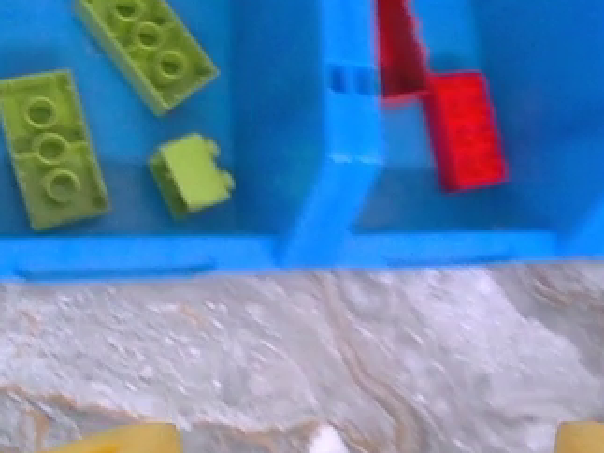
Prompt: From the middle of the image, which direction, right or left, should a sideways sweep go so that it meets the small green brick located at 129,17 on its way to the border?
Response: left

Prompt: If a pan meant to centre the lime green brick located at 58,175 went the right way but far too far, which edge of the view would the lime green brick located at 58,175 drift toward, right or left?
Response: right

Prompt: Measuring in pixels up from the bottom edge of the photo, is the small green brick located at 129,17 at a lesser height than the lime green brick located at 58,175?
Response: no

